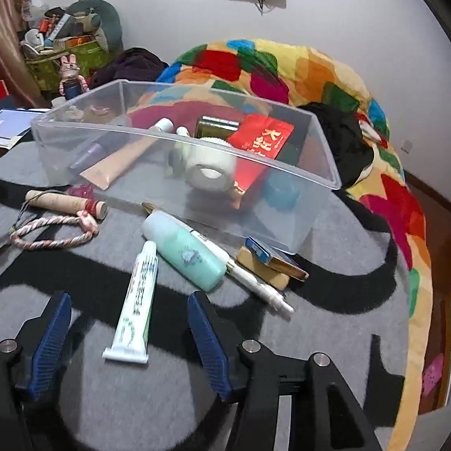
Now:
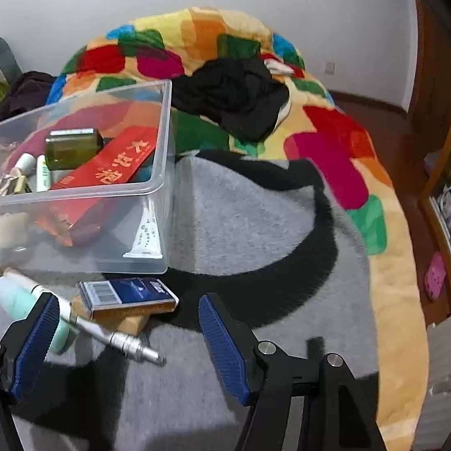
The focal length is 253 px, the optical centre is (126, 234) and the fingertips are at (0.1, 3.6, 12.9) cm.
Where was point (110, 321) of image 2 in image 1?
[268, 273]
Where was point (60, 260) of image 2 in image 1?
[209, 218]
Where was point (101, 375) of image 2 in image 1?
[243, 318]
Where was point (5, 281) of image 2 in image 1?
[161, 216]
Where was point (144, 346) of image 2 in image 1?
[284, 301]
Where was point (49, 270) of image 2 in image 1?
[200, 223]
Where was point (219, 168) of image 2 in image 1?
[333, 195]
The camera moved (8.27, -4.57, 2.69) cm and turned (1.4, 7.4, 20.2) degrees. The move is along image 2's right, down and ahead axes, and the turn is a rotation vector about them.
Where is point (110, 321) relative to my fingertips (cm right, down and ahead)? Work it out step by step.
Same point in image 1: (268, 273)
Lens distortion: too large to triangulate
Depth ≈ 12.4 cm
Right of the camera = (x - centre x) · depth / focal length = (110 - 126) · 12.4 / 253 = -0.8 cm
Down from the camera = (y - centre y) · depth / focal length = (321 - 234) · 12.4 / 253 = 4.3 cm
Offset = (right, down, depth) - fingertips = (-0.8, 4.3, 12.4) - (0.1, 3.6, 12.9) = (-0.9, 0.7, -0.5) cm
Between the fingers? yes
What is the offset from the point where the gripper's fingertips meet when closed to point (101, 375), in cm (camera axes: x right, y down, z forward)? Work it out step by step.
Same point in image 1: (243, 318)
Lens distortion: too large to triangulate
Depth ≈ 12.2 cm
Right of the camera ≈ -1.4 cm
Down from the camera ≈ 7.7 cm
Offset = (right, down, depth) - fingertips = (-1.4, 7.7, 12.2) - (0.1, 3.6, 12.9) = (-1.5, 4.1, -0.7) cm
Between the fingers? no
